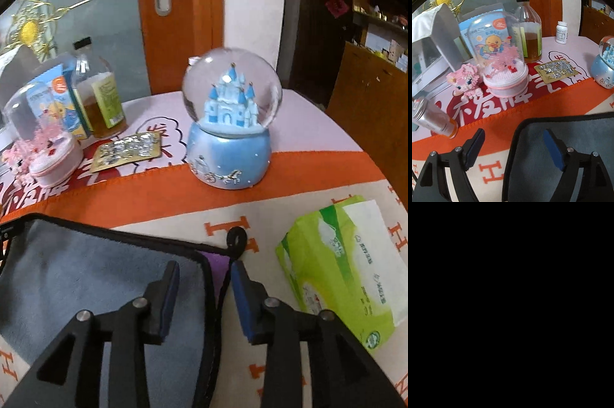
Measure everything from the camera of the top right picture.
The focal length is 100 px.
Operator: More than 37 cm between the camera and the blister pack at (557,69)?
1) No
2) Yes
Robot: 1
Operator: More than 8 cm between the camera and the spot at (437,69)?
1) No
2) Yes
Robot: 2
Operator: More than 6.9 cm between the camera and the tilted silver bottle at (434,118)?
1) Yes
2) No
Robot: 1
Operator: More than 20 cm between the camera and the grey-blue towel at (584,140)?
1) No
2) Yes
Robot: 1
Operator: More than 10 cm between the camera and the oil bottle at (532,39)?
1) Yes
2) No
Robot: 1
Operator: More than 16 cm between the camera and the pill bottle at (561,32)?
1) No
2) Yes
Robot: 2
